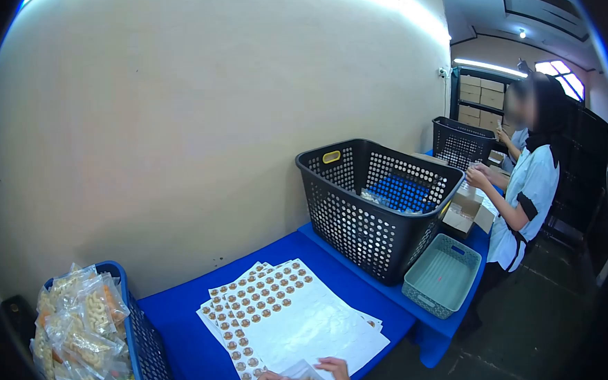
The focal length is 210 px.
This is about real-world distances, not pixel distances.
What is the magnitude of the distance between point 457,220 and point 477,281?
286 millimetres

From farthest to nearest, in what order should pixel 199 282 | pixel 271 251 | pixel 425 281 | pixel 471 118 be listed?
pixel 471 118 > pixel 271 251 > pixel 199 282 > pixel 425 281

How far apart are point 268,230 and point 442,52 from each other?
2.15m

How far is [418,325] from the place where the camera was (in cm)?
51.5

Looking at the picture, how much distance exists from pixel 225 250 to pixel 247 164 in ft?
1.16

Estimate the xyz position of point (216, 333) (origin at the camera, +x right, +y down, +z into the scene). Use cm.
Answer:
(-26.8, 45.4, 51.4)

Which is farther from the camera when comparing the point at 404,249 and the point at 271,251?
the point at 271,251

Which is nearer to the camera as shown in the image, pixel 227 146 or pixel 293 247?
pixel 227 146

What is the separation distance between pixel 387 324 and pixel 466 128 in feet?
5.52

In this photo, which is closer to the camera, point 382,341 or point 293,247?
point 382,341

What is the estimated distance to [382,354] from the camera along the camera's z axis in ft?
1.48

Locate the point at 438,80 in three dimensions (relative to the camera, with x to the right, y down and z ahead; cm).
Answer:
(123.3, -97.0, 145.4)

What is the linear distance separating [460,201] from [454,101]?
1632mm

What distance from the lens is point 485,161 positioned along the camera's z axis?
109.4 centimetres

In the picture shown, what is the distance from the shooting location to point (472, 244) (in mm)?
715

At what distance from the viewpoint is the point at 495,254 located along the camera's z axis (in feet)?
1.86

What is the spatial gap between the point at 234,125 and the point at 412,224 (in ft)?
1.99

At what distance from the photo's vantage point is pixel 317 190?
28.62 inches

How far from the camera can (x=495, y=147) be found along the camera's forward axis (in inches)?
42.05

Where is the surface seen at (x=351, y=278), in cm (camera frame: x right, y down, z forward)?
(17.1, 31.8, 69.9)

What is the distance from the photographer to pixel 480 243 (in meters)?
0.69

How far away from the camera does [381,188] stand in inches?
37.99

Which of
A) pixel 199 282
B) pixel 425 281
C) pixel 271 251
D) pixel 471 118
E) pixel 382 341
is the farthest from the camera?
pixel 471 118
